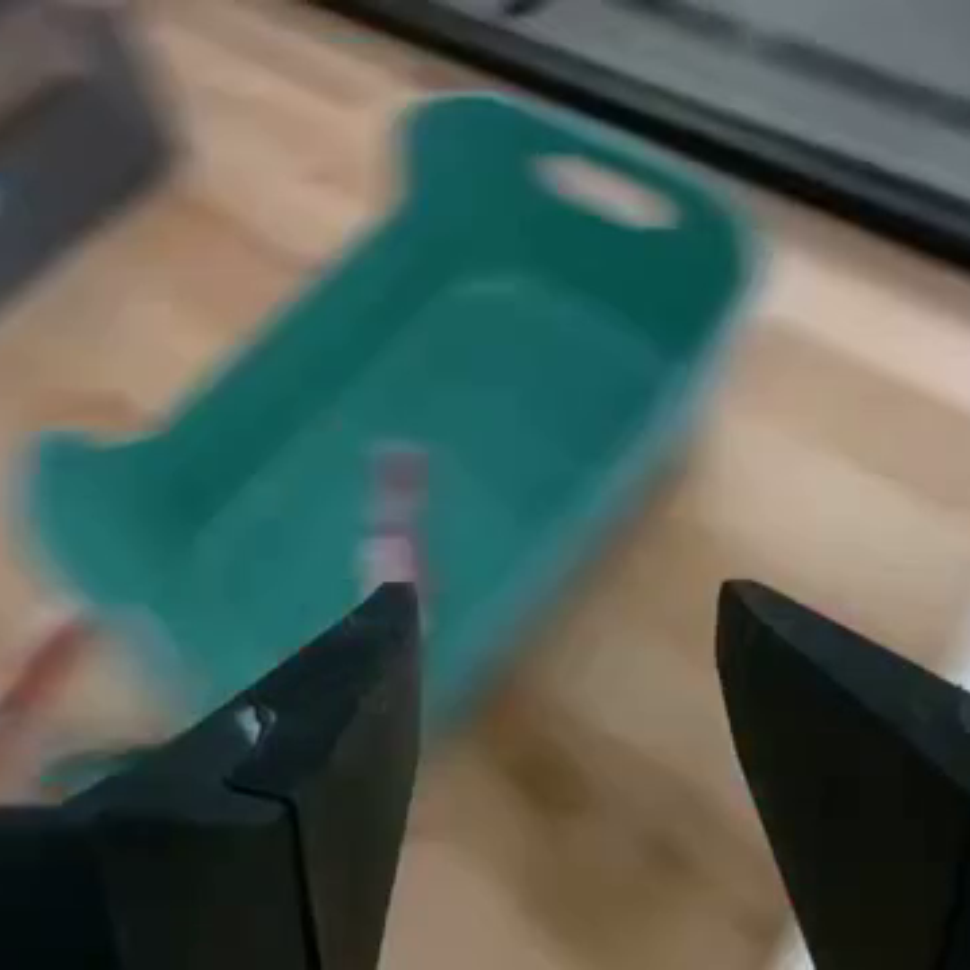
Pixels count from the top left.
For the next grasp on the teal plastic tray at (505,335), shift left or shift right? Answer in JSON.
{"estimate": "left"}

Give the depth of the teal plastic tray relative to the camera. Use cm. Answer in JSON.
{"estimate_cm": 33.9}

